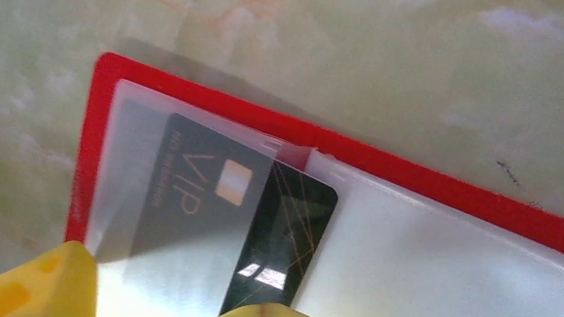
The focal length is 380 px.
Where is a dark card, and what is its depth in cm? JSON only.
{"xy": [282, 223], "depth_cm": 10.1}
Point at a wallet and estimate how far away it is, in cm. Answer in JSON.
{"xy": [427, 254], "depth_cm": 8.8}
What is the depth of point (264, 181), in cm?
10.2
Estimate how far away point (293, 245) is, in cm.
10.1
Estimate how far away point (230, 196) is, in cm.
10.6
